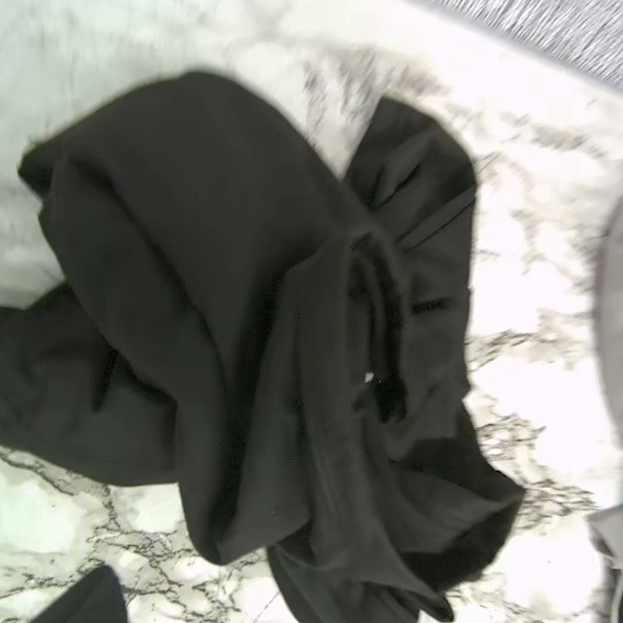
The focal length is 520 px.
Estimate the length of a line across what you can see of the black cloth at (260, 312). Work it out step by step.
Real span ≈ 24.0 cm
Edges: (21, 163), (478, 447)
Apparent span = √((478 - 21)² + (447 - 163)²) = 538 px
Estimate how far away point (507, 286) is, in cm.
34.4
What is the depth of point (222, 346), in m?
0.190
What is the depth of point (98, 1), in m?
0.289
